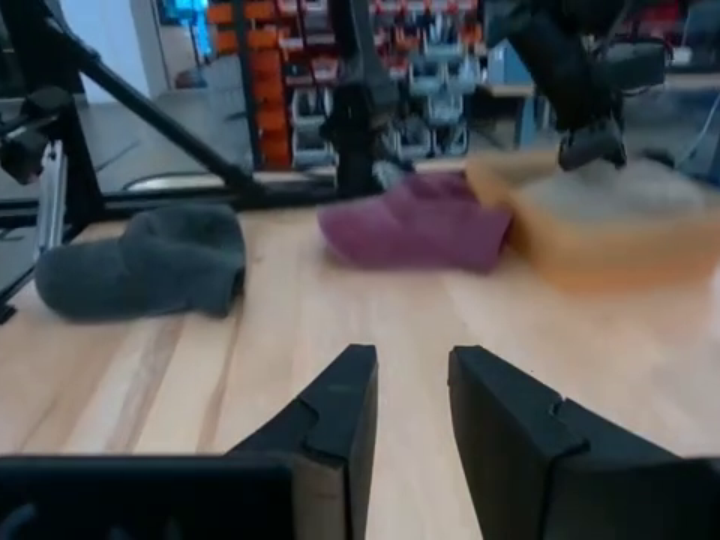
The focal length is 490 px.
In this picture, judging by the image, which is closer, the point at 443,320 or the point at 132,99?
the point at 443,320

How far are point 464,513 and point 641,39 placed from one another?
0.461m

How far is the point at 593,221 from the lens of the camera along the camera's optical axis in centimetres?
43.7

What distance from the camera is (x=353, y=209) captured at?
1.695 feet

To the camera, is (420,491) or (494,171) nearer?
(420,491)

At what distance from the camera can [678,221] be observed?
431 millimetres

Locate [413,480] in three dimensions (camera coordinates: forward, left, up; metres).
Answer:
(0.268, -0.029, -0.117)

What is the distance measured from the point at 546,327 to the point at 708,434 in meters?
0.130

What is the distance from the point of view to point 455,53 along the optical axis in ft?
6.967

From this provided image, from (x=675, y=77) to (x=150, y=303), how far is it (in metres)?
2.830

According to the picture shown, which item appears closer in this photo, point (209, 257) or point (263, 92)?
point (209, 257)

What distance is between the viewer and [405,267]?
19.41 inches

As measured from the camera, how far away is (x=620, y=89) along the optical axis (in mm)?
454

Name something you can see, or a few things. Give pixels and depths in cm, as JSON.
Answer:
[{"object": "orange bin", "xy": [617, 246], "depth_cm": 44.3}]

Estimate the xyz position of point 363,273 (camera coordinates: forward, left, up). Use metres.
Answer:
(0.486, -0.004, -0.004)

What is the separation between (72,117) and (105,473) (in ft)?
2.201

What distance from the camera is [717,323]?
0.387 m

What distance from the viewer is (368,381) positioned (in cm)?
8.3
